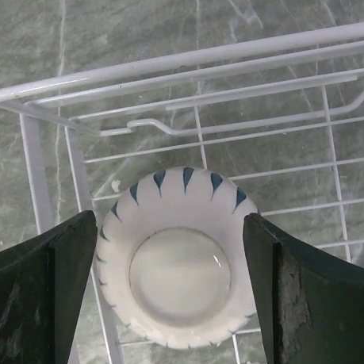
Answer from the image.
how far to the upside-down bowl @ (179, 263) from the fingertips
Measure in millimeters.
That's about 28 millimeters.
